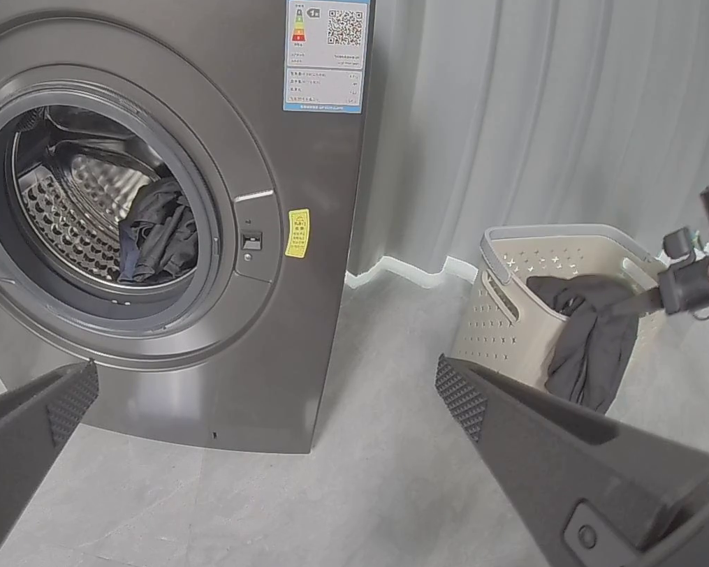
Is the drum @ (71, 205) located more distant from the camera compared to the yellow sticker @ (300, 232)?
Yep.

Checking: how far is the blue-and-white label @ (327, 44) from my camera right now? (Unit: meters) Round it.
~0.24 m.

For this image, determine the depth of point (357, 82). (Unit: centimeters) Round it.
~26 cm.

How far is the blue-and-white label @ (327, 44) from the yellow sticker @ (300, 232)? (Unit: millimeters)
~176 mm.

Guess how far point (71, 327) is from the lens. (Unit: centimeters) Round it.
~41 cm.

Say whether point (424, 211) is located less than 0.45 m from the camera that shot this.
Nope.

